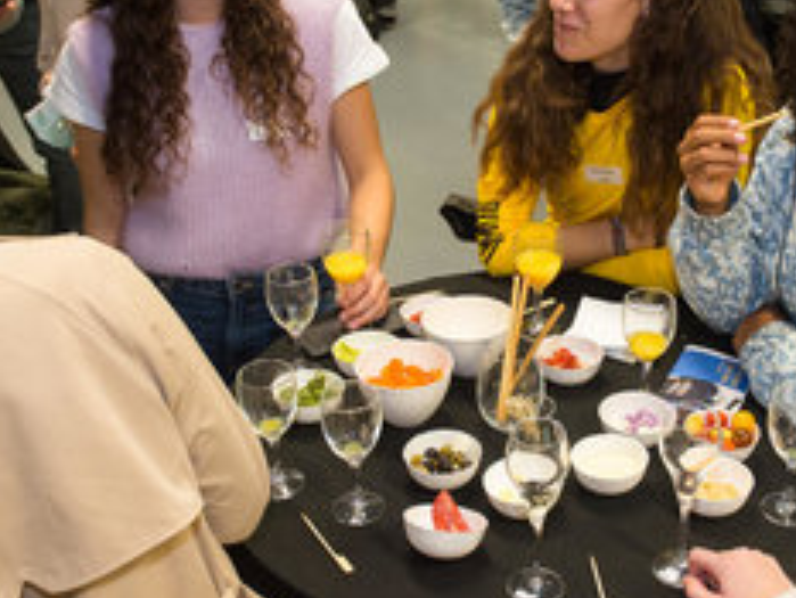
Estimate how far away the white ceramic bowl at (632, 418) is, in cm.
202.9
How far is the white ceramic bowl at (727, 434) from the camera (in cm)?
193.0
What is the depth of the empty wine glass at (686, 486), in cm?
174.9
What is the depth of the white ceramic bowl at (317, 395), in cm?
202.9
